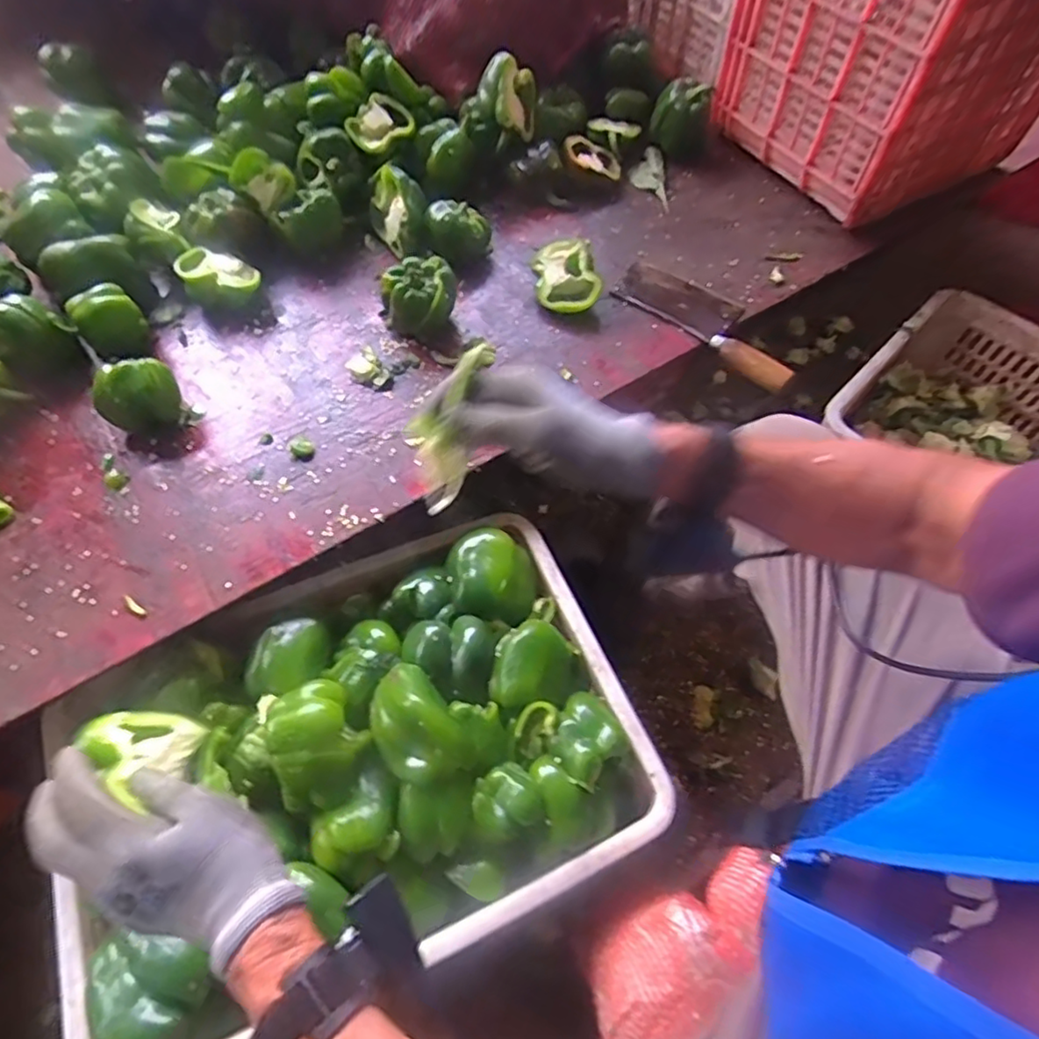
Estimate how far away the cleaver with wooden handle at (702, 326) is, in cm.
76.2
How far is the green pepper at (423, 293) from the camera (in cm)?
73.9
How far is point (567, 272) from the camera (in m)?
0.748
